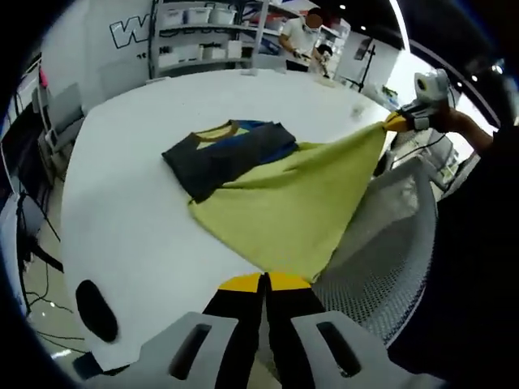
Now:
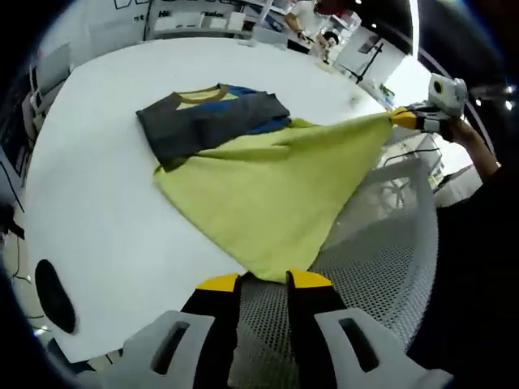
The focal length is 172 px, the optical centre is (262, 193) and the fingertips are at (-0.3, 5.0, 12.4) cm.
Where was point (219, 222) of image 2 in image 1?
[247, 241]
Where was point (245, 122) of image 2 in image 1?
[258, 154]
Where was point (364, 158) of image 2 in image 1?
[364, 169]
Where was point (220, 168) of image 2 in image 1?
[242, 196]
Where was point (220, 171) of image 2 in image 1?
[243, 198]
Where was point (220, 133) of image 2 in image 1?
[238, 166]
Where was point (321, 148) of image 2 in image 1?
[326, 166]
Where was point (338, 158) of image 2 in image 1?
[341, 172]
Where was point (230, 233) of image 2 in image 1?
[258, 249]
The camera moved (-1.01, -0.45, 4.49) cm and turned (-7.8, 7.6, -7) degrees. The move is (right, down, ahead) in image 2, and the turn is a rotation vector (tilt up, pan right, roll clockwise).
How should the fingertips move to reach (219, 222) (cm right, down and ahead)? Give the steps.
Match in image 1: (247, 241)
Lens distortion: small
Without the rotation = (247, 241) rotated by (7.8, -7.6, 7) degrees = (220, 214)
Shift in y = 214 - 222 = -8 px, too small to triangulate
Depth by eye ≈ 20.4 cm
Right of the camera ≈ -5.3 cm
Down from the camera ≈ 3.5 cm
Offset = (right, down, depth) - fingertips = (-5.3, 3.5, 20.4) - (-0.3, 5.0, 12.4) = (-5.0, -1.5, 8.0) cm
Would closing now pinch that exact spot? no
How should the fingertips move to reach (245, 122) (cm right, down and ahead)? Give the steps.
Match in image 1: (258, 154)
Lens distortion: small
Without the rotation = (258, 154) rotated by (7.8, -7.6, 7) degrees = (241, 126)
Shift in x = 241 - 245 = -4 px, too small to triangulate
Depth by eye ≈ 30.0 cm
Right of the camera ≈ -3.2 cm
Down from the camera ≈ -13.1 cm
Offset = (right, down, depth) - fingertips = (-3.2, -13.1, 30.0) - (-0.3, 5.0, 12.4) = (-2.9, -18.1, 17.6) cm
Would closing now pinch that exact spot? no
